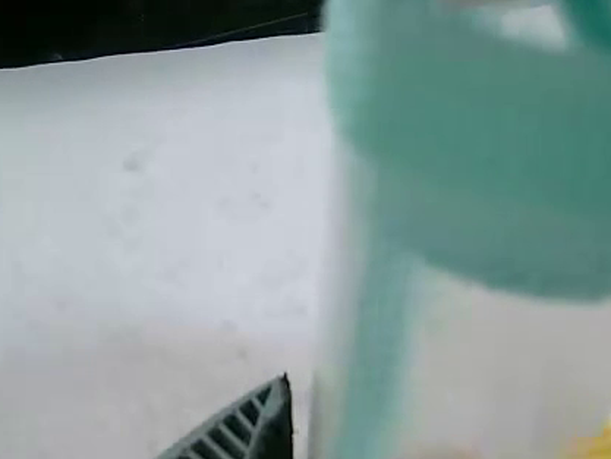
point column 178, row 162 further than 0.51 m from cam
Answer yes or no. No.
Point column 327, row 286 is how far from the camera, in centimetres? Close to 31.7 cm.
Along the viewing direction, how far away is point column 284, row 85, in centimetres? Estimated at 44.4 cm.
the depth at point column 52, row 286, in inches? 12.3 in or so.
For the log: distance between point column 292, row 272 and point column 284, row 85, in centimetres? approx 16.6 cm
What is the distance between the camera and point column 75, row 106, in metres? It's 0.417 m away.
